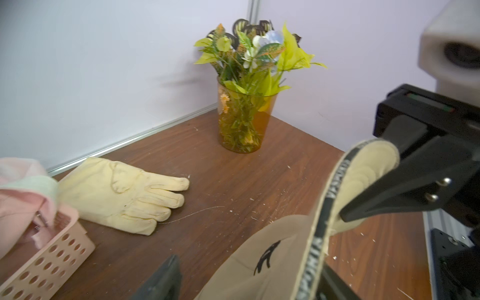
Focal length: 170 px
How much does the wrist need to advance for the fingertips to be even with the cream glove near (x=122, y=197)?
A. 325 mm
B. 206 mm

B

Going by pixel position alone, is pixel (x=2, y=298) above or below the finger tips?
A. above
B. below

B

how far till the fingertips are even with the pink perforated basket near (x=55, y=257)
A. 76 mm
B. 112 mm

A

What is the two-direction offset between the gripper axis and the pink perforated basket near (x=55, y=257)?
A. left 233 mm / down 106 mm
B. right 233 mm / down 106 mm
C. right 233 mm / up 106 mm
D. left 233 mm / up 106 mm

A

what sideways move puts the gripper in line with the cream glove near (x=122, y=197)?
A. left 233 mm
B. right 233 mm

A

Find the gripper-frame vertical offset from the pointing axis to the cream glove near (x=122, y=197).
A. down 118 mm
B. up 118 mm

A

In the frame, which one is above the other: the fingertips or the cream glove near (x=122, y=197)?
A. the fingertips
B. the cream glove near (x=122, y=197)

B

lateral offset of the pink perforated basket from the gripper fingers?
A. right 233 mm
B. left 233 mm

B

